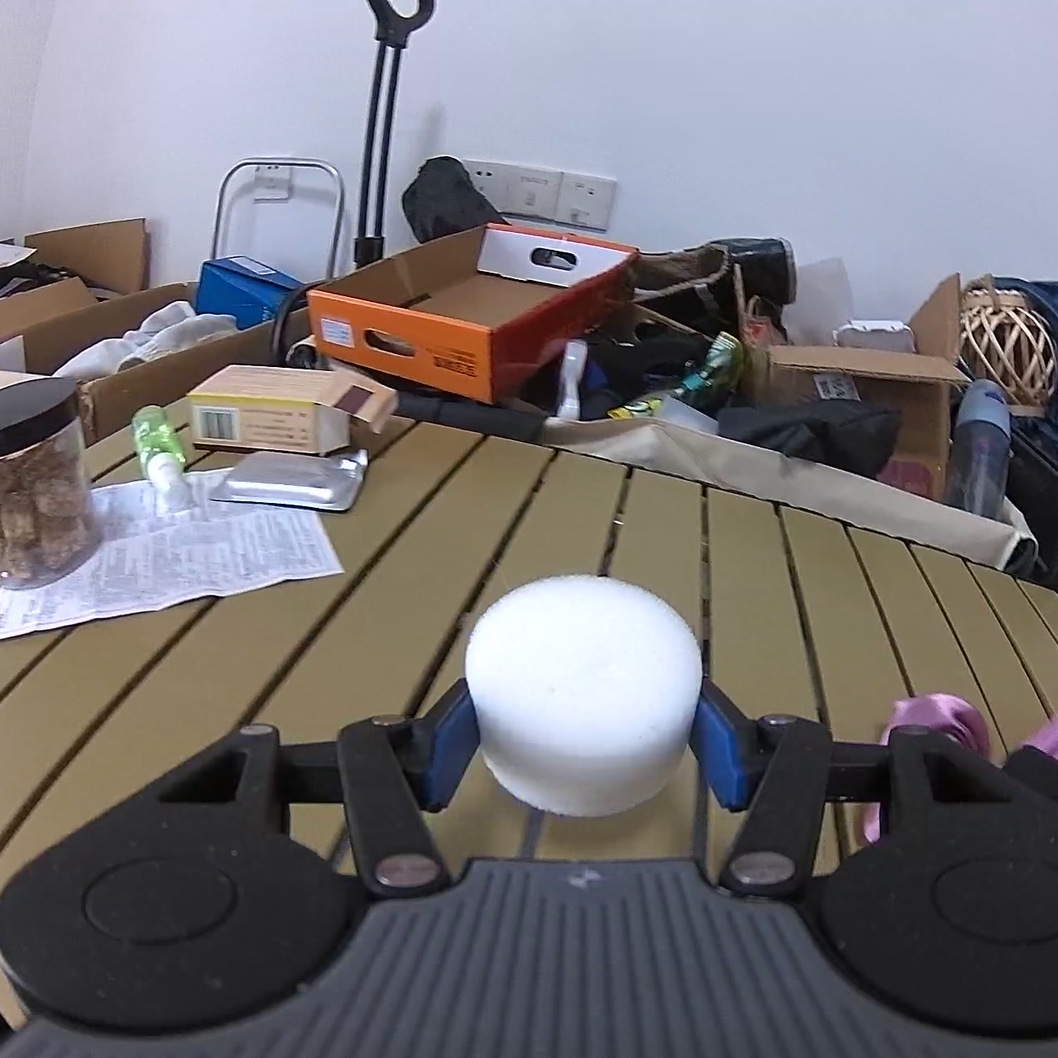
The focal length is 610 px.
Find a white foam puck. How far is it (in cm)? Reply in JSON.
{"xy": [582, 692], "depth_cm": 12.4}
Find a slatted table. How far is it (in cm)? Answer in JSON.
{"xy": [264, 675], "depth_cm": 23.1}
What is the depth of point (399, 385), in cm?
55.7
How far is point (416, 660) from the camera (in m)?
0.261
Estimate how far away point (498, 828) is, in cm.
19.6
